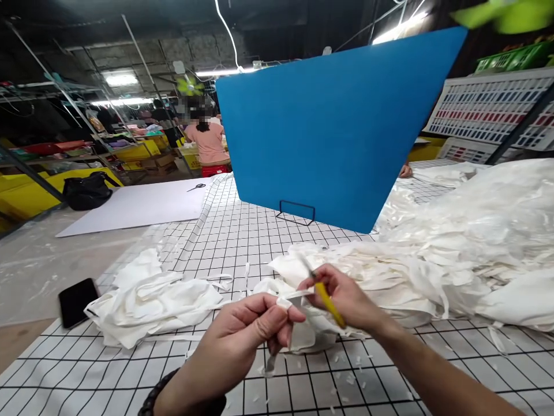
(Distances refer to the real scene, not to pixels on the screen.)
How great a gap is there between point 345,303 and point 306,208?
491mm

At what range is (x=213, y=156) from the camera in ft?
6.892

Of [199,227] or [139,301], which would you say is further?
[199,227]

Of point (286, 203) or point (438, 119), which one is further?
point (438, 119)

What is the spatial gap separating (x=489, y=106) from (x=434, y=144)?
0.496 meters

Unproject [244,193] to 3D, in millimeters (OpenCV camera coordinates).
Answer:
(-156, -89, 853)

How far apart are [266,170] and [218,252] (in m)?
0.426

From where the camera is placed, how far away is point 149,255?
1.940 ft

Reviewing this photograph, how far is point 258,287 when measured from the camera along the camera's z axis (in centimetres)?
44.6

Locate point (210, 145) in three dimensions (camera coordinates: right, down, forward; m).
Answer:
(-0.763, -0.948, 2.024)

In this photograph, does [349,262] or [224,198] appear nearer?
[349,262]

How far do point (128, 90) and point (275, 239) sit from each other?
776.3cm

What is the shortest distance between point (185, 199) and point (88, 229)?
43.3 centimetres

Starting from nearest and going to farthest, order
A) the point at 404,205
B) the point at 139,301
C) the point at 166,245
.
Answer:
the point at 139,301
the point at 166,245
the point at 404,205

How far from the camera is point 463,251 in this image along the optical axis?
48.4 centimetres

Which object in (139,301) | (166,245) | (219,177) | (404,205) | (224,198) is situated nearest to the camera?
(139,301)

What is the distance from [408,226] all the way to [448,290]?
0.244 m

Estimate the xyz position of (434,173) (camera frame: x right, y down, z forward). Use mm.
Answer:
(781, -232, 952)

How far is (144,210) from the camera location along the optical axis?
86.4cm

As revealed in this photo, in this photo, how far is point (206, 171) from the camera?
7.414ft

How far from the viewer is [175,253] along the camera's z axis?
590 mm

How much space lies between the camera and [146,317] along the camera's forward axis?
1.277ft

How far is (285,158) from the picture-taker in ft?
2.005
